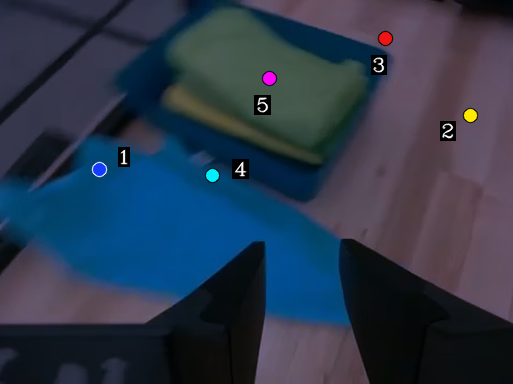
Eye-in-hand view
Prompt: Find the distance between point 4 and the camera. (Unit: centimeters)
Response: 37.3 cm

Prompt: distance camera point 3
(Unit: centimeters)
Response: 47.1 cm

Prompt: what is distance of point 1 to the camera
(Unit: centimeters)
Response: 37.1 cm

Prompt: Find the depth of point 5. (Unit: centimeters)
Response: 36.2 cm

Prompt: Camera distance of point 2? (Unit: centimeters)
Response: 39.4 cm

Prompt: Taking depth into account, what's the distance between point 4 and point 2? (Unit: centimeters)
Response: 30.7 cm

